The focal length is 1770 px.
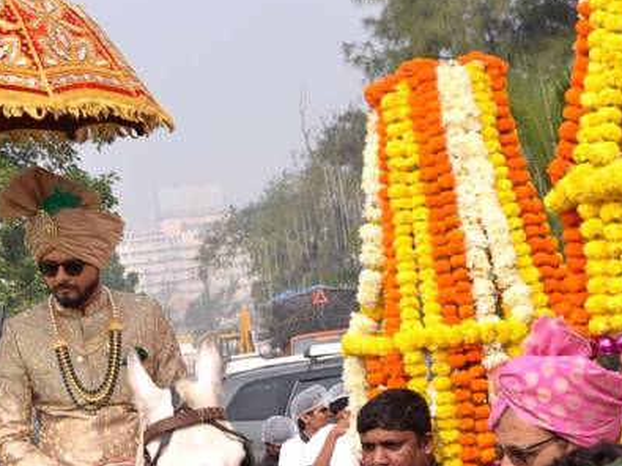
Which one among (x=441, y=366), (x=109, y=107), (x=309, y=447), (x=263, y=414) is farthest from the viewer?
(x=263, y=414)

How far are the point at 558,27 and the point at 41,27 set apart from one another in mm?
28339

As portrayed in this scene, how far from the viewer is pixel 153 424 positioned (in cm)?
617

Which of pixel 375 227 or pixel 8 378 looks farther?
pixel 375 227

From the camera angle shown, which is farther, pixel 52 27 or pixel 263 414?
pixel 263 414

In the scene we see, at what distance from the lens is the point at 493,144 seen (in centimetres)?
911

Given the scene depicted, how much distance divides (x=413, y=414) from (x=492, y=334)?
1.63 m

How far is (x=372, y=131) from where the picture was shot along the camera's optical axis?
9.46 m

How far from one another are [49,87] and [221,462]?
203cm

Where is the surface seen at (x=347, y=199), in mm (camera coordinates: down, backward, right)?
(-1160, -61418, 1240)

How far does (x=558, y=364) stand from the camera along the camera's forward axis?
5.68 meters

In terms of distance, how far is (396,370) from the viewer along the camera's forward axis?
890 cm

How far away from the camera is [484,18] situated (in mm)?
35808

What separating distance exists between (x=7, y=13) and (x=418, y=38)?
29.2 meters

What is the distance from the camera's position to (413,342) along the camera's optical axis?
8808mm

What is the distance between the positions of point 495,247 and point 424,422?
1.88m

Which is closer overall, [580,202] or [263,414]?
[580,202]

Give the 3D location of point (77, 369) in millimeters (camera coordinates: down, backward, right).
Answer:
(573, -7426, -982)

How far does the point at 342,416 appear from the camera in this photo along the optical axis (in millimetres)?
10479

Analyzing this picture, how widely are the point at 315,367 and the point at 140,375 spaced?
1211 centimetres

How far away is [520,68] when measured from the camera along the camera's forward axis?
33678 millimetres

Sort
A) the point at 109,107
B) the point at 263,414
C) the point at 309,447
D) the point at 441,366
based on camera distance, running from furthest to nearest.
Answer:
the point at 263,414, the point at 309,447, the point at 441,366, the point at 109,107

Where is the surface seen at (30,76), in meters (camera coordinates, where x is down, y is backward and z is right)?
(-0.64, -7.22, -1.14)
